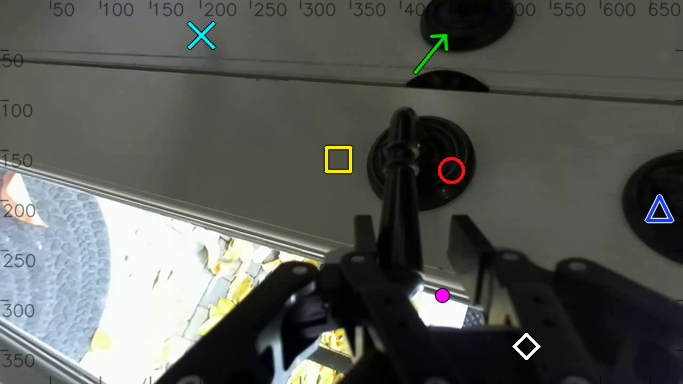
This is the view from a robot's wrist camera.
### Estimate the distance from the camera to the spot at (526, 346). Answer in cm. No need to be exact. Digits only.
8

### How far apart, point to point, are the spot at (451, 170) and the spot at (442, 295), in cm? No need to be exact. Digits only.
7

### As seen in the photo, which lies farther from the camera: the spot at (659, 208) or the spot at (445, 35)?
spot at (445, 35)

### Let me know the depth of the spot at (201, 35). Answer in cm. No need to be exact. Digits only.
39

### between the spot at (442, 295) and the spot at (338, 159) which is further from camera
spot at (338, 159)

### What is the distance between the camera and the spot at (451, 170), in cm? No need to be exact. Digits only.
22

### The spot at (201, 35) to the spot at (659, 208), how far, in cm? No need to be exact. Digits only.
39

